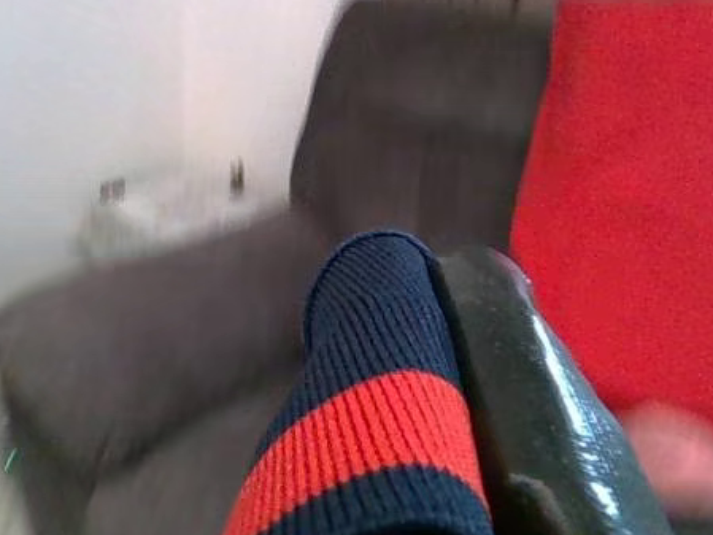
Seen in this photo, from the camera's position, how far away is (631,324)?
0.681 metres

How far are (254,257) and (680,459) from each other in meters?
0.569

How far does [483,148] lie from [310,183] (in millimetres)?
295

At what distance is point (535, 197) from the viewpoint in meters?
0.777

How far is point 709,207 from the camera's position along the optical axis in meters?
0.703

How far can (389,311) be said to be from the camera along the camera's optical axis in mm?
69

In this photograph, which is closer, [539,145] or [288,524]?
[288,524]

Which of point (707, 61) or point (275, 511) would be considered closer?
point (275, 511)

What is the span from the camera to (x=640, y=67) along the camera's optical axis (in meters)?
0.763

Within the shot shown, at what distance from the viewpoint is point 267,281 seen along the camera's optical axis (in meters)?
0.907

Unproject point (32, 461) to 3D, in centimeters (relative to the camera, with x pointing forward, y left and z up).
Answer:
(82.7, 42.0, -25.1)

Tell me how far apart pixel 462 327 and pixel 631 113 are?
2.526 ft

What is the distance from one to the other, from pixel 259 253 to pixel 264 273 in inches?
1.40

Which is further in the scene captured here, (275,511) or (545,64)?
(545,64)

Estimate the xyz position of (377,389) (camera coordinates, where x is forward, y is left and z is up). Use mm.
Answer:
(65, -2, -12)

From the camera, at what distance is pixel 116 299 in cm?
82.7

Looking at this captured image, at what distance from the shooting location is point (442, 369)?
0.065 m

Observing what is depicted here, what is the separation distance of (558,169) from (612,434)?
751 mm

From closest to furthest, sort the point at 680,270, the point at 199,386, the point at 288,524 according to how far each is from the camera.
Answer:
the point at 288,524, the point at 680,270, the point at 199,386

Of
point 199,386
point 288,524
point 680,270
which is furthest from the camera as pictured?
point 199,386

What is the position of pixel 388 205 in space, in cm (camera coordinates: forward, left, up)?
(96.5, -4.7, 9.3)

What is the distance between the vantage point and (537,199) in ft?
2.541
